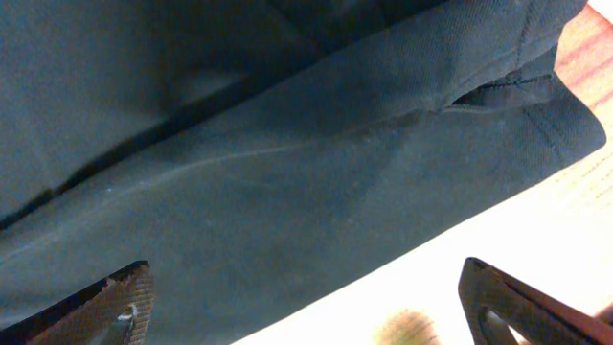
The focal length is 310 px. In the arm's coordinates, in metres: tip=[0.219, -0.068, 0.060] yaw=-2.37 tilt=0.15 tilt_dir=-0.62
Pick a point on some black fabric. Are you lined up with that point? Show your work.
Black fabric: at (266, 205)
Spot straight below the gripper: (308, 198)
Gap right in the picture ≈ -0.023 m
Gap up in the picture ≈ -0.005 m
Picture right, in the arm's axes = (cos(yaw), sin(yaw)) = (cos(-2.37), sin(-2.37)) = (-0.717, -0.697)
Picture up, in the arm's axes = (-sin(yaw), cos(yaw)) = (0.697, -0.717)
Move = gap right × picture right + gap up × picture up = -0.023 × (-0.717, -0.697) + (-0.005) × (0.697, -0.717) = (0.013, 0.020) m
Target = tip + move = (0.219, -0.068) + (0.013, 0.020) = (0.232, -0.048) m
Length of the move = √(0.013² + 0.020²) = 0.024 m
Lined up (within 0.02 m)? 0.024 ≥ 0.02, so no
